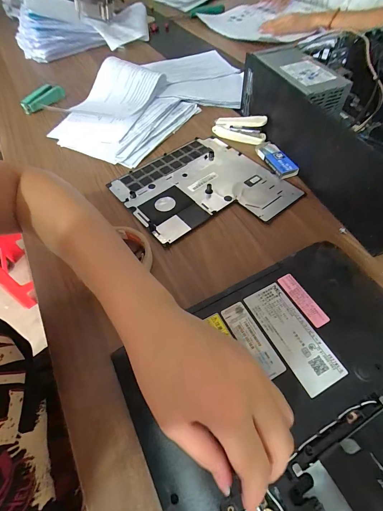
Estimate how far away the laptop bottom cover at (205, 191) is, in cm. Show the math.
Edge pixels: (107, 185), (303, 193)
Physical size: about 29.5 cm
Size in the image = sqrt((303 - 107)^2 + (193 - 185)^2) = 196 px
Focal length: about 260 px
Depth = focal length * physical size / size in the image = 260 * 29.5 / 196 = 39.1 cm
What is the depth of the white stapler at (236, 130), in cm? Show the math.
Edge pixels: (213, 133), (264, 133)
Physical size: about 8.7 cm
Size in the image = 264 - 213 = 51 px
Depth = focal length * physical size / size in the image = 260 * 8.7 / 51 = 44.4 cm
